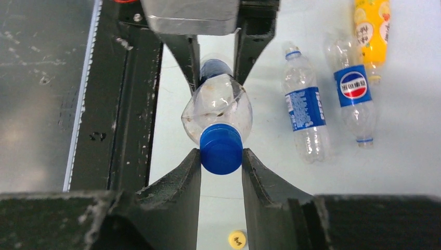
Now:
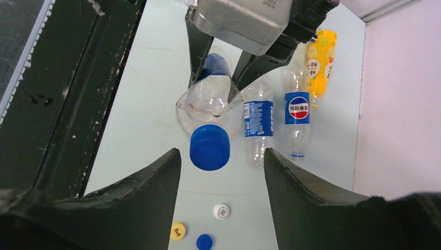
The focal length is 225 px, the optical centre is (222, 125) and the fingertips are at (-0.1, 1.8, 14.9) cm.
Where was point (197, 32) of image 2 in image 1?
[175, 41]
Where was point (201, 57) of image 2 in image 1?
[190, 64]
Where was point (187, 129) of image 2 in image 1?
[194, 137]
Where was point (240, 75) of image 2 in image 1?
[236, 68]
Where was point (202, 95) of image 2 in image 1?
[204, 100]
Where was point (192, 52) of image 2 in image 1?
[180, 63]
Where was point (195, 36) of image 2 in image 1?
[175, 46]
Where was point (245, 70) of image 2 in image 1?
[238, 61]
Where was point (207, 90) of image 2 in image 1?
[208, 94]
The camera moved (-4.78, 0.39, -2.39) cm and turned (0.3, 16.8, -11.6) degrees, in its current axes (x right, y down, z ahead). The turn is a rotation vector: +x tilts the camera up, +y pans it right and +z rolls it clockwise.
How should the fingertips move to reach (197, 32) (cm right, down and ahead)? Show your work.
Match in image 1: (175, 41)
Lens distortion: small
With the camera's turn undone = (175, 41) rotated by (-0.3, -16.8, 11.6) degrees = (121, 18)
Parallax in x = 121 - 197 = -76 px
Pixels from centre = 121 - 222 = -101 px
Depth = (focal length · move right - pixels from centre · move ahead) / parallax = (225 · (-4.78) - (-101) · (-2.39)) / (-76) = (-1075.5 - 241.39) / (-76) = -1316.89 / (-76) = 17.3 cm
Right of the camera = (x - centre x) · depth / focal length = (197 - 222) · 17.3 / 225 = -1.9 cm
Down from the camera = (y - centre y) · depth / focal length = (32 - 125) · 17.3 / 225 = -7.2 cm
From the fingertips = (right, down, depth) - fingertips = (-1.9, -7.2, 17.3) - (-0.1, 1.8, 14.9) = (-1.8, -9.0, 2.4) cm
Is that point where the fingertips would close? no
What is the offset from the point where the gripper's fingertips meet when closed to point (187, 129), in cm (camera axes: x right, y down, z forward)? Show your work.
Match in image 1: (194, 137)
Lens distortion: small
With the camera's turn undone = (194, 137) rotated by (-0.3, -16.8, 11.6) degrees = (121, 126)
Parallax in x = 121 - 187 = -66 px
Pixels from centre = 121 - 222 = -101 px
Depth = (focal length · move right - pixels from centre · move ahead) / parallax = (225 · (-4.78) - (-101) · (-2.39)) / (-66) = (-1075.5 - 241.39) / (-66) = -1316.89 / (-66) = 20.0 cm
Right of the camera = (x - centre x) · depth / focal length = (187 - 222) · 20.0 / 225 = -3.1 cm
Down from the camera = (y - centre y) · depth / focal length = (129 - 125) · 20.0 / 225 = 0.4 cm
From the fingertips = (right, down, depth) - fingertips = (-3.1, 0.4, 20.0) - (-0.1, 1.8, 14.9) = (-3.0, -1.4, 5.1) cm
Is that point where the fingertips would close? no
